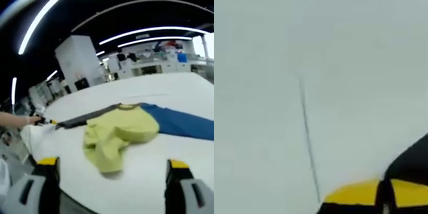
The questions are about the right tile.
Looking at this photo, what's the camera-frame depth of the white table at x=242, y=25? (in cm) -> 19.5 centimeters.
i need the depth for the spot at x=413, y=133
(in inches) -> 5.8 inches.
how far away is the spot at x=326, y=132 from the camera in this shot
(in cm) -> 14.8 centimeters.
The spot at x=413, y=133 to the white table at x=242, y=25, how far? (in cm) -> 17.2 centimeters.
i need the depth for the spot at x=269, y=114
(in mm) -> 153 millimeters.
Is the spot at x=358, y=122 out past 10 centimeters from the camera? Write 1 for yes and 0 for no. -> 1
